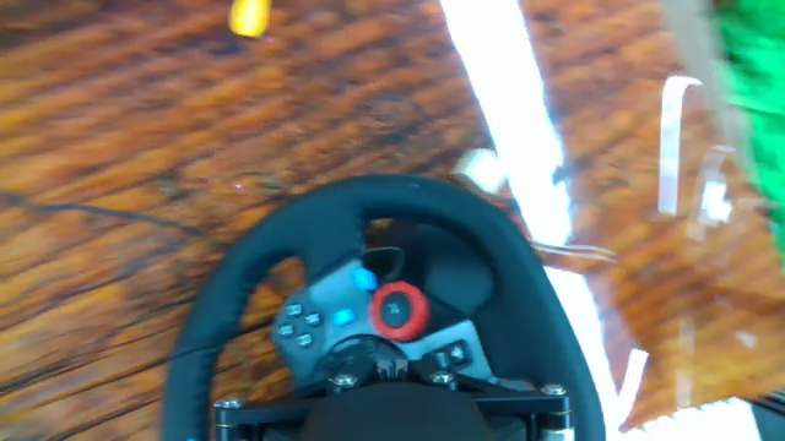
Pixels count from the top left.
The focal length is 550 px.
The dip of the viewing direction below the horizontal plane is 86°.
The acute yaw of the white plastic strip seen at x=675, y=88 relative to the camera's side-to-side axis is 81°.
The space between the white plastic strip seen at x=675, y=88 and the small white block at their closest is 0.144 meters.
